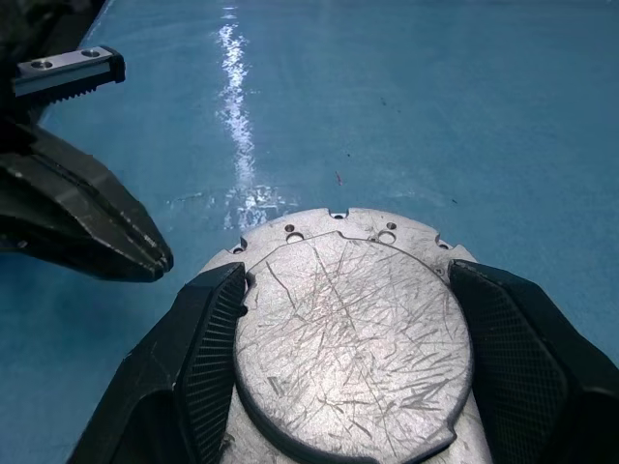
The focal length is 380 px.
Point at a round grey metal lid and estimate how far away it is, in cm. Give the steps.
Position in the image: (353, 347)
Endpoints: (236, 344), (470, 351)
Size in pixels = √((470 - 236)² + (351 - 344)²) = 234 px
True size ≈ 5.2 cm
Depth = focal length × true size / size in pixels = 380 × 5.2 / 234 = 8.4 cm
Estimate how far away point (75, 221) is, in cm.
10.4
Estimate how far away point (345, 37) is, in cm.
34.0
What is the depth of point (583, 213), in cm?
20.4
